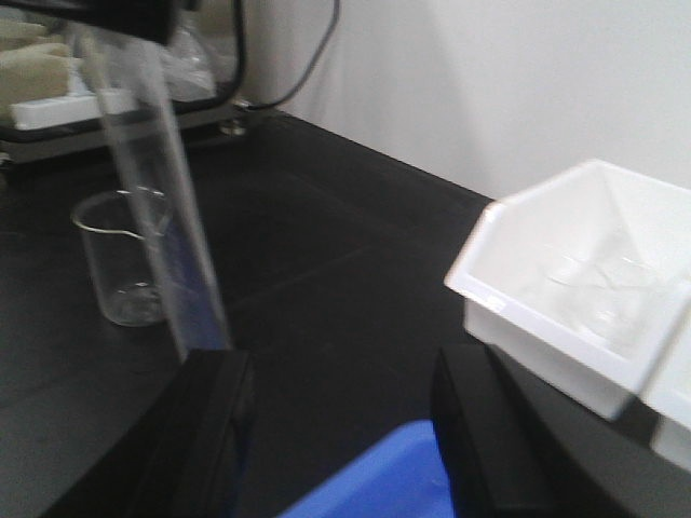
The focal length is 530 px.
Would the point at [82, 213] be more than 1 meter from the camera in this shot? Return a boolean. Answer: False
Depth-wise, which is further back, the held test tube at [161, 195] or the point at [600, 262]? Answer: point at [600, 262]
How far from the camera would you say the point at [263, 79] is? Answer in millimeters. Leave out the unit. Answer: 1010
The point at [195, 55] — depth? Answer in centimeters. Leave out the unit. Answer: 84
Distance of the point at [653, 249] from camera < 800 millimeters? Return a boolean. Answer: True
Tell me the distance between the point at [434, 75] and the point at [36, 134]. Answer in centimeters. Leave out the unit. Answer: 54
